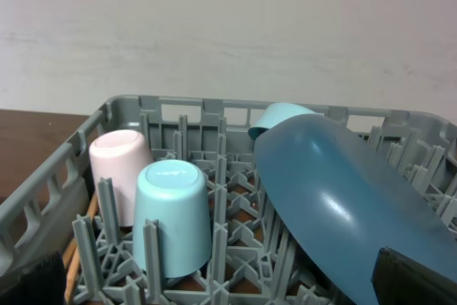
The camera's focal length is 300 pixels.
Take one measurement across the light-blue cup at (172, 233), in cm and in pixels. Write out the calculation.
True span ≈ 10.1 cm
Edges: (172, 160), (172, 277)
Span in the image = 277 - 160 = 117 px
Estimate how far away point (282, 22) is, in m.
0.526
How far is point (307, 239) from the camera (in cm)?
18.5
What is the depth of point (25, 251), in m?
0.237
